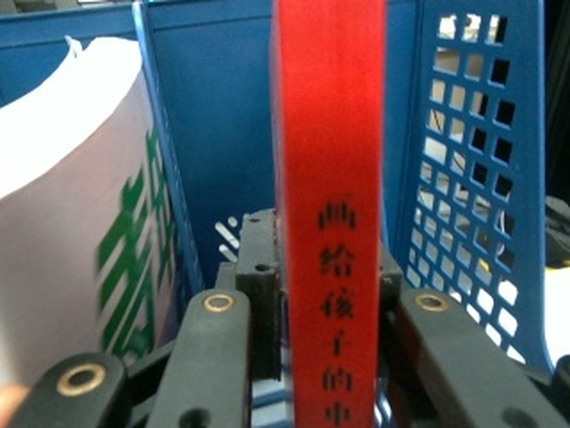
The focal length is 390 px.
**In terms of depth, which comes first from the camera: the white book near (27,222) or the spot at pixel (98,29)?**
white book near (27,222)

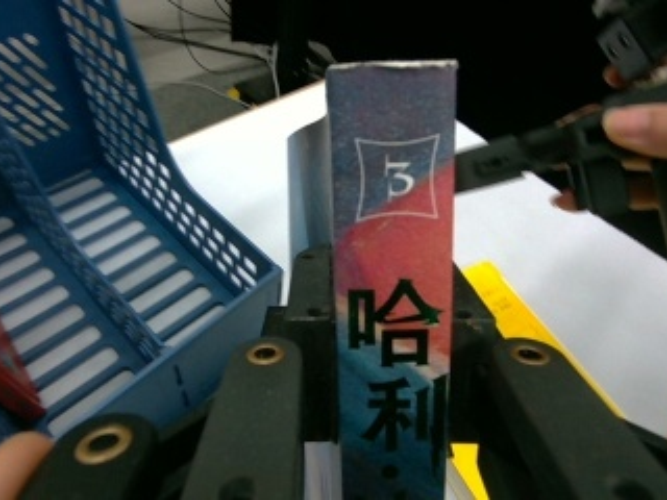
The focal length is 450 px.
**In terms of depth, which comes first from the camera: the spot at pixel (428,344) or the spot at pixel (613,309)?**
spot at pixel (428,344)

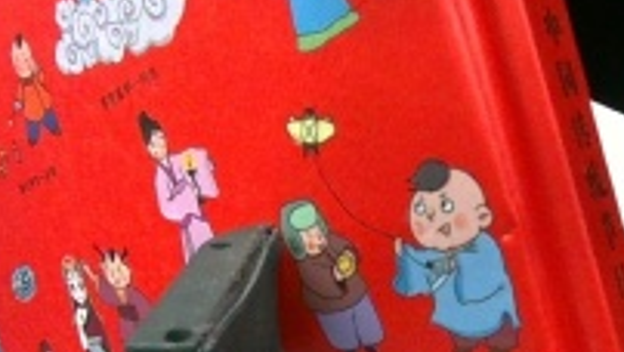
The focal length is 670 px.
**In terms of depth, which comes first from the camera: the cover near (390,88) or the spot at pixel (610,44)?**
cover near (390,88)

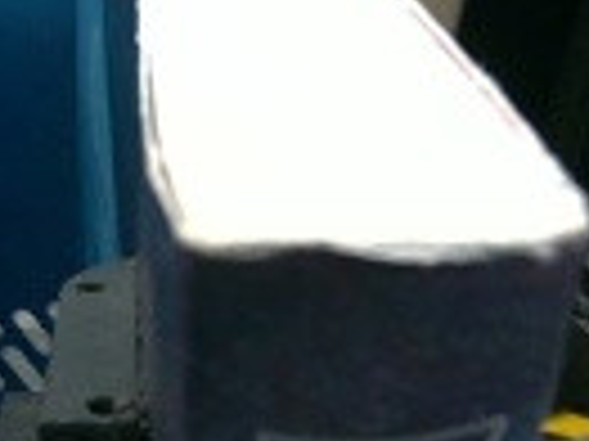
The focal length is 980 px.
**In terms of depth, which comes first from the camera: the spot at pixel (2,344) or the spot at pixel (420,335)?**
spot at pixel (420,335)

